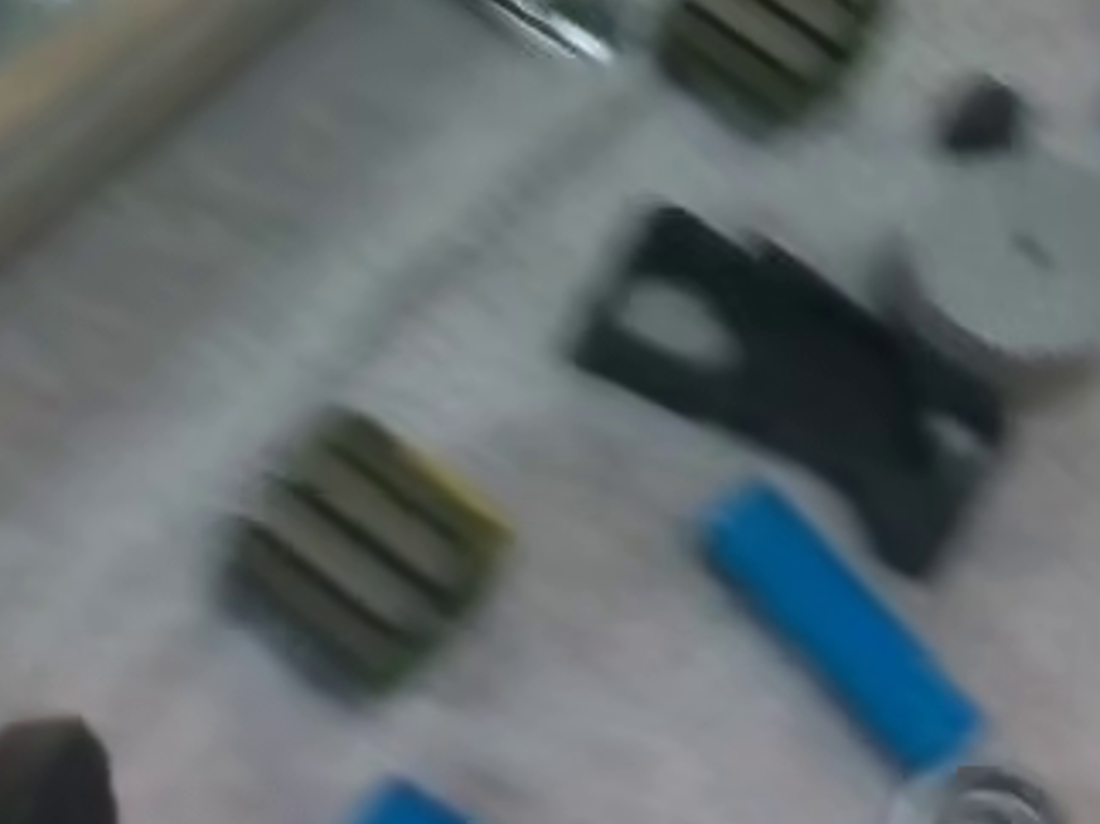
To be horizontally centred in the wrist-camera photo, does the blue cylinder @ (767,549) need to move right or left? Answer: left
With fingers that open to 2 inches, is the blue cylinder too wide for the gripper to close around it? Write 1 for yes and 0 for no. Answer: 0
